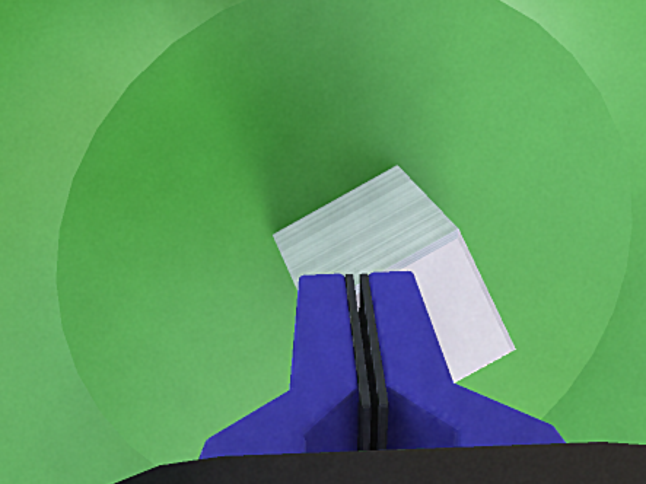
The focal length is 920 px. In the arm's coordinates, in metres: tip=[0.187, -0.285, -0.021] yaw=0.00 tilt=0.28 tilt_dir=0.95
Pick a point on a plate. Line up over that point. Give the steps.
Plate: pixel (253, 75)
Where the gripper would land: (341, 294)
Error right in the picture ≈ -0.008 m
Error up in the picture ≈ 0.027 m
Picture right, in the arm's axes = (cos(yaw), sin(yaw)) = (cos(0.00), sin(0.00)) = (1.000, 0.000)
Picture up, in the arm's axes = (-sin(yaw), cos(yaw)) = (0.000, 1.000)
Move = error right × picture right + error up × picture up = -0.008 × (1.000, 0.000) + 0.027 × (0.000, 1.000) = (-0.008, 0.027) m
Target = tip + move = (0.187, -0.285) + (-0.008, 0.027) = (0.179, -0.258) m
Length of the move = √((-0.008)² + 0.027²) = 0.028 m
Lined up to begin with (within 0.02 m)? 0.028 ≥ 0.02, so no
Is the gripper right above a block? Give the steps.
Block: pixel (403, 241)
Where the gripper would land: (341, 294)
Error right in the picture ≈ 0.011 m
Error up in the picture ≈ 0.005 m
Picture right, in the arm's axes = (cos(yaw), sin(yaw)) = (cos(0.00), sin(0.00)) = (1.000, 0.000)
Picture up, in the arm's axes = (-sin(yaw), cos(yaw)) = (0.000, 1.000)
Move = error right × picture right + error up × picture up = 0.011 × (1.000, 0.000) + 0.005 × (0.000, 1.000) = (0.011, 0.005) m
Target = tip + move = (0.187, -0.285) + (0.011, 0.005) = (0.198, -0.280) m
Length of the move = √(0.011² + 0.005²) = 0.012 m
Lined up (within 0.02 m)? 0.012 < 0.02, so yes
